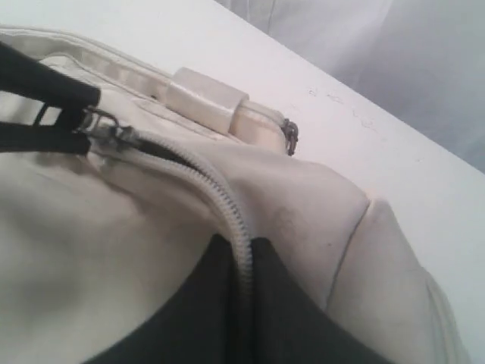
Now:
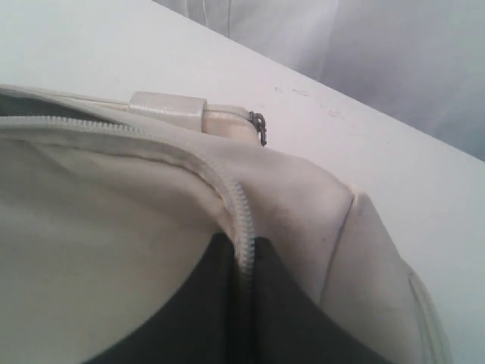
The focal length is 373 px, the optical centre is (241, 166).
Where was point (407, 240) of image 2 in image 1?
[425, 259]
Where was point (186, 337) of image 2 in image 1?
on the gripper
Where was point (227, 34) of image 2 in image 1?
[267, 31]
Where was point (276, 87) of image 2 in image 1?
[310, 90]
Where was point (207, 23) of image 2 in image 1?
[247, 18]
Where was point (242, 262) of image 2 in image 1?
moved
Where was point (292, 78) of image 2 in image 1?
[328, 83]
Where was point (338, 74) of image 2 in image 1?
[374, 84]
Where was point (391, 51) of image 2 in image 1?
[432, 67]
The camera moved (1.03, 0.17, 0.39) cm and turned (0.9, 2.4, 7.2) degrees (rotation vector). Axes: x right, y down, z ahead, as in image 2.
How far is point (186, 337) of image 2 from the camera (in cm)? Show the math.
In image 1: it moves with the camera, so can't triangulate
Depth by eye ≈ 6.5 cm
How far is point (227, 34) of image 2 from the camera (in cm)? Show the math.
In image 1: (267, 31)
Lens distortion: small
With the camera's turn undone = (267, 31) rotated by (-0.9, -2.4, -7.2) degrees = (235, 37)
Shift in x = 235 - 227 = 8 px, too small to triangulate
Depth by eye ≈ 55.9 cm
